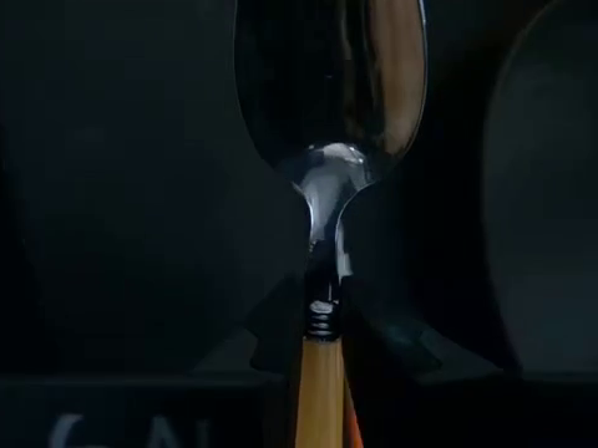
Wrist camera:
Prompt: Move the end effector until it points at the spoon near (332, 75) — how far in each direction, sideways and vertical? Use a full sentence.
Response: The horizontal and vertical correction to target the spoon near (332, 75) is 0.1 centimeters right and 5.7 centimeters up.

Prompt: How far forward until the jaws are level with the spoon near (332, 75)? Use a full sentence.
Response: In the pointing direction, the distance still to close between the jaws and the spoon near (332, 75) is 1.0 centimeters.

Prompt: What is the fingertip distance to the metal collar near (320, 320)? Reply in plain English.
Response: Distance from the fingertips to the metal collar near (320, 320): 1.2 centimeters.

